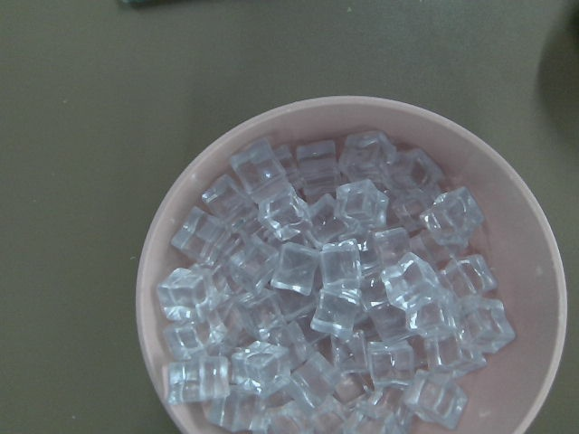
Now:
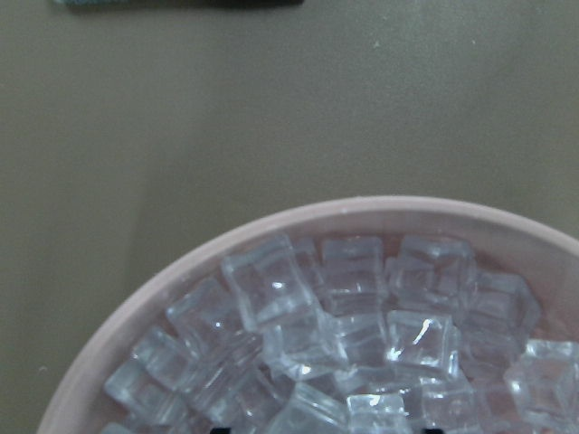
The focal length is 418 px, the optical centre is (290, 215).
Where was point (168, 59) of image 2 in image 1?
[203, 34]
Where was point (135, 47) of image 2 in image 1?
[179, 28]
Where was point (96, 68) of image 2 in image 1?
[154, 45]
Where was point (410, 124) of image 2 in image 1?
[377, 64]
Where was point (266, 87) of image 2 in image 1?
[272, 47]
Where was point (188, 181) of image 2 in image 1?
[223, 120]
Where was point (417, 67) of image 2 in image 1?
[380, 22]
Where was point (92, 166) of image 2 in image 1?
[157, 115]
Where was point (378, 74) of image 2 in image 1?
[351, 30]
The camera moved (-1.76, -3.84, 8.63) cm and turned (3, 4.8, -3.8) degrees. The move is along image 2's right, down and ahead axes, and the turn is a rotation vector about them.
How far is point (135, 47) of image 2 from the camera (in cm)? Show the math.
Same point in image 1: (179, 28)
Lens distortion: small
Corrected for the turn = (179, 28) rotated by (-3, -4.8, 3.8) degrees = (156, 41)
Shift in x = 156 − 135 = 21 px
Pixels from centre = 156 − 290 = -134 px
Depth = (focal length × move right − pixels from centre × move ahead) ÷ shift = (418 × (-1.76) − (-134) × 8.63) ÷ 21 = (-735.68 − (-1156.42)) ÷ 21 = 420.74 ÷ 21 = 20.0 cm
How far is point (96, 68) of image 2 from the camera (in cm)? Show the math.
Same point in image 1: (154, 45)
Lens distortion: small
Corrected for the turn = (154, 45) rotated by (-3, -4.8, 3.8) degrees = (129, 56)
Shift in x = 129 − 96 = 33 px
Pixels from centre = 129 − 290 = -161 px
Depth = (focal length × move right − pixels from centre × move ahead) ÷ shift = (418 × (-1.76) − (-161) × 8.63) ÷ 33 = (-735.68 − (-1389.43)) ÷ 33 = 653.75 ÷ 33 = 19.8 cm
